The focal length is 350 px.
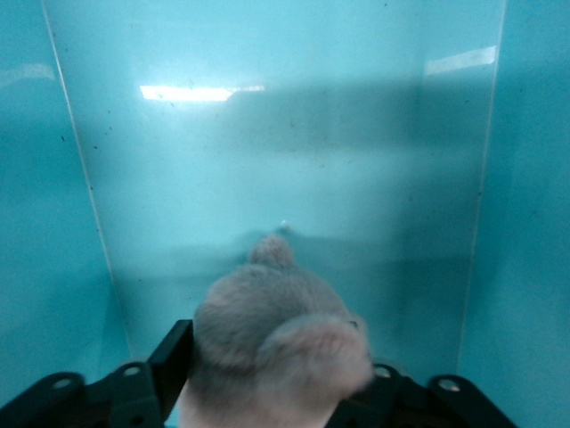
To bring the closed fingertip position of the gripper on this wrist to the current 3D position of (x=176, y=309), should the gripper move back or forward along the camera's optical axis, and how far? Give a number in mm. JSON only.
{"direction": "forward", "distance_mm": 54}

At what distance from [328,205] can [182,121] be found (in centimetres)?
9.1

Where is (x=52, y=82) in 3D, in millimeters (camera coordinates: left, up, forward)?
(114, 65, 165)

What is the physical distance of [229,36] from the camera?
0.167 metres

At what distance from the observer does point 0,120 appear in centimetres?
13.8

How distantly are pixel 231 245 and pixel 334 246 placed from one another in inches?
2.40

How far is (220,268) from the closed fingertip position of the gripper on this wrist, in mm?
62

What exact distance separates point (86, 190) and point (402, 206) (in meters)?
0.176

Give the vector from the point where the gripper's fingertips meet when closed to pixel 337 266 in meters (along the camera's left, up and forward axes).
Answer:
(-0.041, 0.033, 0.045)

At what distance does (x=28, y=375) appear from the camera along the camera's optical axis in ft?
0.486

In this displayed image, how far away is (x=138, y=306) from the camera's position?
0.216 meters

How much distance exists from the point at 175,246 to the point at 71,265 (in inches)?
2.08

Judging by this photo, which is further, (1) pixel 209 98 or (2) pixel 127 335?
(2) pixel 127 335

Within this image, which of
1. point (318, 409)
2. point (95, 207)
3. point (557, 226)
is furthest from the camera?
point (95, 207)

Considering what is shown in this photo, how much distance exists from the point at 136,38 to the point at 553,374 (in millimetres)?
252

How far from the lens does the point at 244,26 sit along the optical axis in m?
0.166

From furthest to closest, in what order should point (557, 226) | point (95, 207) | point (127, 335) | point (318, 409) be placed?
1. point (127, 335)
2. point (95, 207)
3. point (557, 226)
4. point (318, 409)

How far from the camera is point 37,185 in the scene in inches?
6.12

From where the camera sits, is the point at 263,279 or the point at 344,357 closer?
the point at 344,357

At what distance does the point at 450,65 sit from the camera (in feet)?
0.564

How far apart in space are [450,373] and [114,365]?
0.220 m

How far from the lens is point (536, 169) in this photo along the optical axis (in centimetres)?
15.7

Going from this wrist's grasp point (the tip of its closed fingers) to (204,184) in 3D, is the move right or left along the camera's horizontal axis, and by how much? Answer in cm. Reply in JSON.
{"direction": "left", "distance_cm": 3.6}

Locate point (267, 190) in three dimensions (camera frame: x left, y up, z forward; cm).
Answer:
(1.1, 1.5, 19.3)

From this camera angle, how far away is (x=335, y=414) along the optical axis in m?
0.086

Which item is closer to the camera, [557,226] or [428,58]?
[557,226]

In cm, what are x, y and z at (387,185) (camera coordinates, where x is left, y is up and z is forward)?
(-5.6, 1.8, 19.3)
